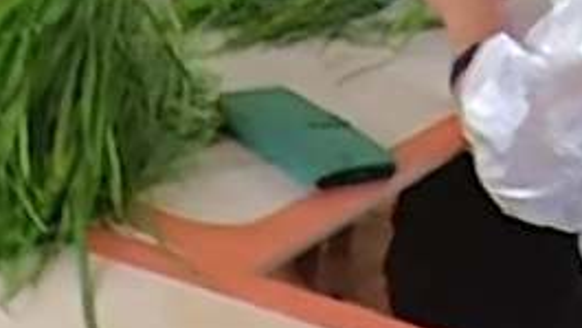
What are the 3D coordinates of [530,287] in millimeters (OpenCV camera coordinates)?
(212, 108, 1129)

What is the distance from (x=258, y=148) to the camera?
931mm

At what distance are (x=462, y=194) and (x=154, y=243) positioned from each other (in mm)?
359

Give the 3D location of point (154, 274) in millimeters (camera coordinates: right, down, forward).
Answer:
(-83, 67, 757)

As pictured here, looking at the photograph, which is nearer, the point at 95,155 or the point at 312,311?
the point at 312,311

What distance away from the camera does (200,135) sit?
3.052 ft

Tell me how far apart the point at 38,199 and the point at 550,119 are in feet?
1.217

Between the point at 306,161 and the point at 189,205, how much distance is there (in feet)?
0.310

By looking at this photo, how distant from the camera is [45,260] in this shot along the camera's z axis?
0.750 meters

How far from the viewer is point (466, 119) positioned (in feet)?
3.107

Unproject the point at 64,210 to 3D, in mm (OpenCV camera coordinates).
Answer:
(-143, 29, 778)

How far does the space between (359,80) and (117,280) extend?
37.9cm

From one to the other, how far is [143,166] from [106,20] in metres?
0.120

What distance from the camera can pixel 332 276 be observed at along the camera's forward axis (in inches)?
86.66

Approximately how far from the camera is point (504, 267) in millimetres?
1119

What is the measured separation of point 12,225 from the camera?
767mm

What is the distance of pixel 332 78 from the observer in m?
1.079

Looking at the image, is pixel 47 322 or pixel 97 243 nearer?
pixel 47 322

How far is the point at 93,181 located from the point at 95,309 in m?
0.110

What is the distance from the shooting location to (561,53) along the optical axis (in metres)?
0.914
